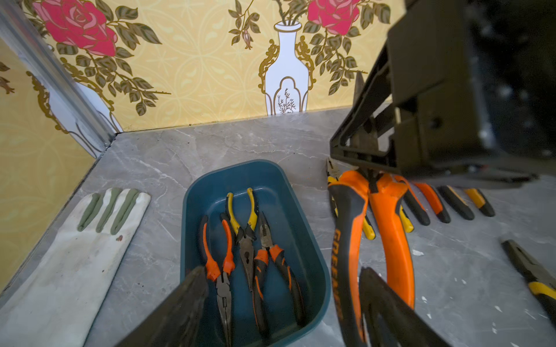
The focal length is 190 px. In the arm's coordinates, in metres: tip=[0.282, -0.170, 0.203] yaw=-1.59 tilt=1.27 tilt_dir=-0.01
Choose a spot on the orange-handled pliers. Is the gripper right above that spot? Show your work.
Orange-handled pliers: pixel (219, 276)
Where the gripper would land: (285, 338)
Offset right in the image: about -0.089 m
Offset up in the image: about 0.059 m
Image right, in the arm's axes = (cos(yaw), sin(yaw)) = (cos(-1.59), sin(-1.59)) = (-0.019, -1.000)
Image up, in the arm's axes = (-sin(yaw), cos(yaw)) = (1.000, -0.019)
Move = offset right * image right + offset up * image up = -0.089 * (-0.019, -1.000) + 0.059 * (1.000, -0.019) = (0.061, 0.088) m
New position = tip + move = (0.282, -0.170) + (0.061, 0.088) = (0.343, -0.082) m
Distance to move = sqrt(0.061^2 + 0.088^2) = 0.107 m
Lined up (within 0.02 m)? 0.107 >= 0.02, so no
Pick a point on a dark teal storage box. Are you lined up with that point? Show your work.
Dark teal storage box: pixel (261, 175)
Where the gripper would land: (285, 338)
Offset right in the image: about -0.040 m
Offset up in the image: about 0.219 m
Image right, in the arm's axes = (cos(yaw), sin(yaw)) = (cos(-1.59), sin(-1.59)) = (-0.019, -1.000)
Image up, in the arm's axes = (-sin(yaw), cos(yaw)) = (1.000, -0.019)
Move = offset right * image right + offset up * image up = -0.040 * (-0.019, -1.000) + 0.219 * (1.000, -0.019) = (0.220, 0.036) m
New position = tip + move = (0.282, -0.170) + (0.220, 0.036) = (0.502, -0.134) m
Distance to move = sqrt(0.220^2 + 0.036^2) = 0.223 m
Lined up (within 0.02 m)? 0.223 >= 0.02, so no
